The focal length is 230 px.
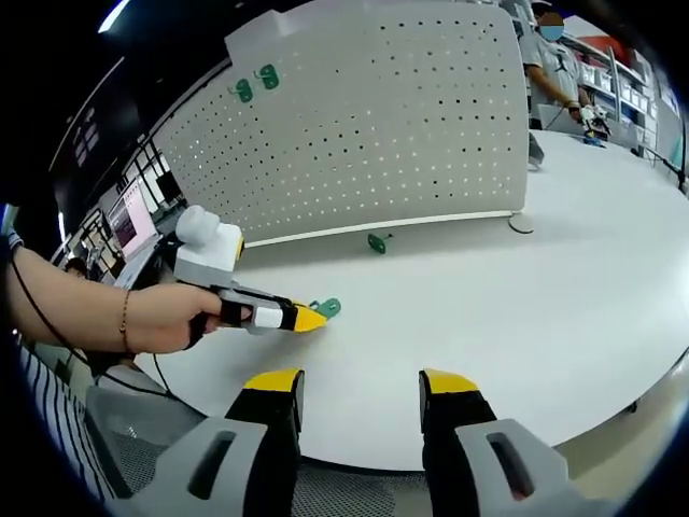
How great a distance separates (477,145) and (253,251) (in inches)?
19.45

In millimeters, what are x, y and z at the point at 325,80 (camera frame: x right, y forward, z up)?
(-46, 242, 261)

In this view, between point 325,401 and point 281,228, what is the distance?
1.156ft

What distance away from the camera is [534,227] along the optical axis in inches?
11.87

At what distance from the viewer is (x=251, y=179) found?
0.378m

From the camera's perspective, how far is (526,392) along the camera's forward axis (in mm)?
150

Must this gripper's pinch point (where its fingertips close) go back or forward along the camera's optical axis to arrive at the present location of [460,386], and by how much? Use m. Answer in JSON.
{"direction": "back", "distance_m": 0.048}

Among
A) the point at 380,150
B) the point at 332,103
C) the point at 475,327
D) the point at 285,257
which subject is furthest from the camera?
the point at 285,257

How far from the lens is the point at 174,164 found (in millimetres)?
361

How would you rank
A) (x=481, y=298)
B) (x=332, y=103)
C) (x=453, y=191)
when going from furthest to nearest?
(x=453, y=191) → (x=332, y=103) → (x=481, y=298)

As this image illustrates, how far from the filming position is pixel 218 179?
38.3 cm

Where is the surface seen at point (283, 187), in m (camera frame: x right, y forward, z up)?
(-0.136, 0.384, 0.140)

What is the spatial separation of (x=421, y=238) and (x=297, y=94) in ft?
0.995

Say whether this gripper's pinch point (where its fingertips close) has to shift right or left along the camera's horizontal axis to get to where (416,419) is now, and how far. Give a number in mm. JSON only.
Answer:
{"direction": "right", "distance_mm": 43}

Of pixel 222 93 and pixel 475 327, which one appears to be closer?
pixel 475 327

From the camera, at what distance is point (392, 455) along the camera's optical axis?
151mm

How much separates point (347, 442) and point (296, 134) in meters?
0.412

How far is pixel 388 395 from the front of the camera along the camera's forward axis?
0.651 ft

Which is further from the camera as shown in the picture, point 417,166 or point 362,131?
point 417,166

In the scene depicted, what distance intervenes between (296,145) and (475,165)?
286 millimetres

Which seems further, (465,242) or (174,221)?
(174,221)

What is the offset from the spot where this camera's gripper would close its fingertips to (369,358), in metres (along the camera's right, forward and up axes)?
(0.002, 0.109, -0.048)

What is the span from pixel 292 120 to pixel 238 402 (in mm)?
362

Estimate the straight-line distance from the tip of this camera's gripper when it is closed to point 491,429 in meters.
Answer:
0.086

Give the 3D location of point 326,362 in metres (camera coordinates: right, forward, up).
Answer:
(-0.036, 0.244, -0.113)

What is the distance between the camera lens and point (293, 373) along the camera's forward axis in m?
0.096

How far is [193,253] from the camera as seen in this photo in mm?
172
